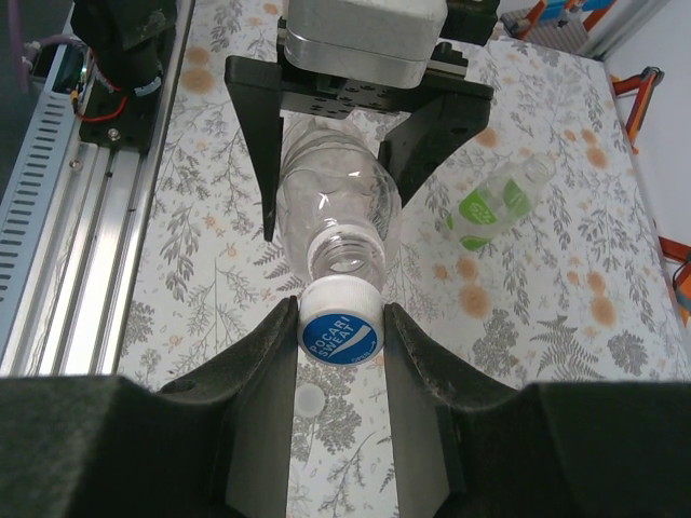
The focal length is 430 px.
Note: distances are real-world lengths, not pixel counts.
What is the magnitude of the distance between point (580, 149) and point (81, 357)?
2.398ft

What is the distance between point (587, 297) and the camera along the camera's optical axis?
1.862 feet

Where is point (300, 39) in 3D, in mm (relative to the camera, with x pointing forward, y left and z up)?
(114, 13, 59)

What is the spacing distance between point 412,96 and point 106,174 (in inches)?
15.46

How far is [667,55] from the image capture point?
0.705 metres

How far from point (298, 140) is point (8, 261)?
34.8 centimetres

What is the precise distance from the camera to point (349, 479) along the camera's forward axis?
40.6 cm

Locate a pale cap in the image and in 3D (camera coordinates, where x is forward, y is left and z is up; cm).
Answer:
(311, 401), at (41.4, 3.5, -14.1)

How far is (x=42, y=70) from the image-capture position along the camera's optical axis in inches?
18.77

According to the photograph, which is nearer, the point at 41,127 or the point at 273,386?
the point at 273,386

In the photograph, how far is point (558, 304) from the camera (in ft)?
1.803

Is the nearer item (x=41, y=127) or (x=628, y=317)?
(x=41, y=127)

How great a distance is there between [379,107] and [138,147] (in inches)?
13.99

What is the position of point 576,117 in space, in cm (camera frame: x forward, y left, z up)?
(70.3, -38.1, 23.4)

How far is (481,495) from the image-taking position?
0.181 feet

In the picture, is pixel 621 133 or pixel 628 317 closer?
pixel 628 317

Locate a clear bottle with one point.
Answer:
[335, 205]

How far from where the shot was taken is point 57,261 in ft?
1.336

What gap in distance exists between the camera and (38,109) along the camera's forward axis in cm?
45.8

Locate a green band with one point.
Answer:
(491,207)
